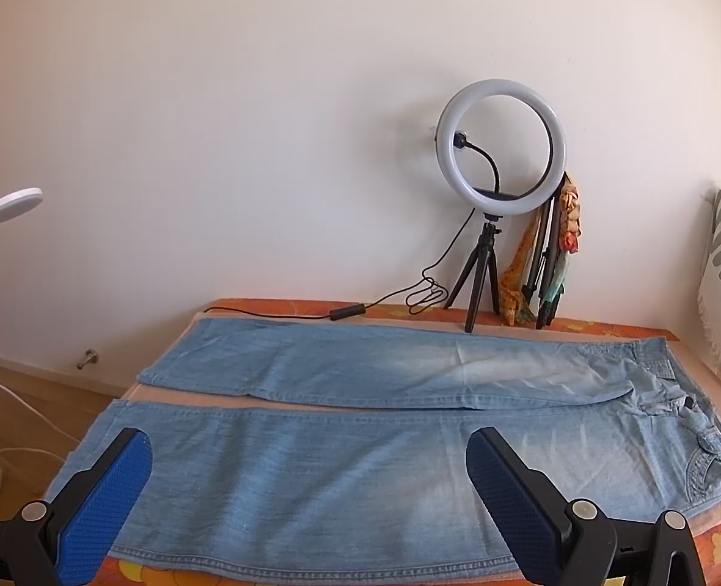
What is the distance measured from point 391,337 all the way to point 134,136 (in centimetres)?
64.9

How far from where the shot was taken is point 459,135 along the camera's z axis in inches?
22.24

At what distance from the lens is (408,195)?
0.664 metres

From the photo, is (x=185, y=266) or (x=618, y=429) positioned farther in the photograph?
(x=185, y=266)

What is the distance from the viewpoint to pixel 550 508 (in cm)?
6.8

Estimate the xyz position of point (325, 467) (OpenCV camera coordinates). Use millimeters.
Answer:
(-31, 168, 334)

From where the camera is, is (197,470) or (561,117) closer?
(197,470)

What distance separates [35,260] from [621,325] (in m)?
1.499

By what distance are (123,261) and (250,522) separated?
0.703m

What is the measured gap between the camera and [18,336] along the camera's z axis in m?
0.832

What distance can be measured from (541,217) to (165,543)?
72.2 centimetres

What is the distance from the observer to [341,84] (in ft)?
1.937

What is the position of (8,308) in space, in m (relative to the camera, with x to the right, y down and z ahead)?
(-1.105, 0.025, 0.793)

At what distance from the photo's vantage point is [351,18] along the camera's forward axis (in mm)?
539

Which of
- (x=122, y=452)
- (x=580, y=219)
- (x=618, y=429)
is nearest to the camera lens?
(x=122, y=452)

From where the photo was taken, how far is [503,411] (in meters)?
0.423

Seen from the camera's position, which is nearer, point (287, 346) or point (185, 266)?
point (287, 346)

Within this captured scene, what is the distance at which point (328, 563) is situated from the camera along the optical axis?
0.777ft

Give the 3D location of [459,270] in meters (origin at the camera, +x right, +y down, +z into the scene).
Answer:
(0.192, -0.045, 0.707)

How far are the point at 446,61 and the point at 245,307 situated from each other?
1.984ft

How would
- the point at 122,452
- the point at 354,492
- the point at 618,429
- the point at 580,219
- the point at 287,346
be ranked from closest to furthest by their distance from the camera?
the point at 122,452
the point at 354,492
the point at 618,429
the point at 287,346
the point at 580,219

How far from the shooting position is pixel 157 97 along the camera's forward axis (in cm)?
59.2

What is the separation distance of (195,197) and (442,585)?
73.3 cm
